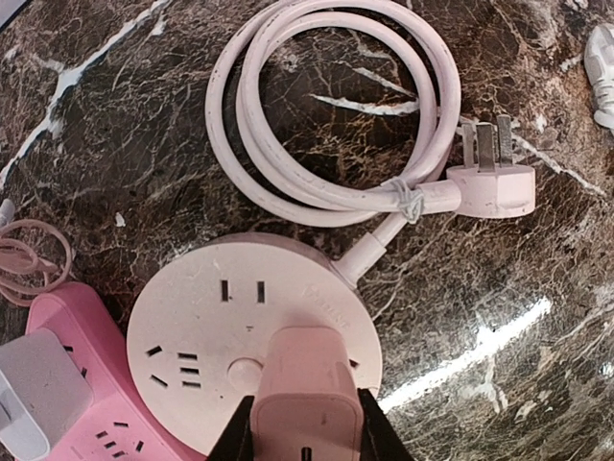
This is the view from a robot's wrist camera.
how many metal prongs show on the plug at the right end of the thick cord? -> three
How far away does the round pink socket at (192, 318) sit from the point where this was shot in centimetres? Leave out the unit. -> 10.9
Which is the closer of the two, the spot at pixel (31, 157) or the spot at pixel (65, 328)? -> spot at pixel (65, 328)
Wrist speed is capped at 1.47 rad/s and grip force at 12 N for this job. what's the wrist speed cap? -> 1.47 rad/s
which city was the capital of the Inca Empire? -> Cusco was the capital of the Inca Empire.
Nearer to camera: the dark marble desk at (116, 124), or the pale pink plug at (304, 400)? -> pale pink plug
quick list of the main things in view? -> round socket, coiled cord, plug, pink power strip, white block, thin cable, gripper
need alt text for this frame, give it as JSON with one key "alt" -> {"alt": "A gripper holds a pink object over a round pale pink power socket on a dark marble surface, with a coiled cord beside it."}
